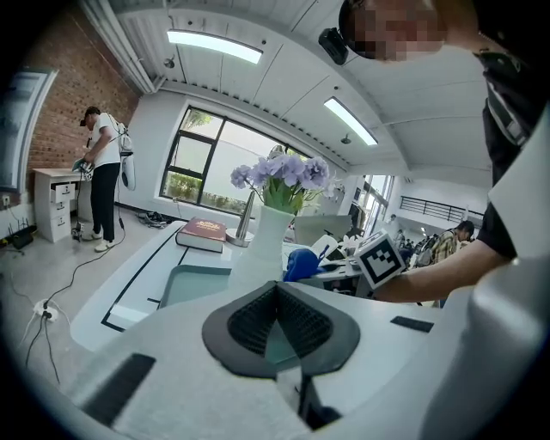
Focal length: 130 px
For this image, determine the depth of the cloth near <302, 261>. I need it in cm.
23.4
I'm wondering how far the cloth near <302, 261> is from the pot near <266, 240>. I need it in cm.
8.1
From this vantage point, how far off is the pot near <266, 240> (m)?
0.219
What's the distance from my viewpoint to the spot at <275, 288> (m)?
0.099
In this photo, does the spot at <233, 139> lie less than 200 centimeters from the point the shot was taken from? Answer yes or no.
no
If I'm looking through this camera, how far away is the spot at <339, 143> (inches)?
108.0
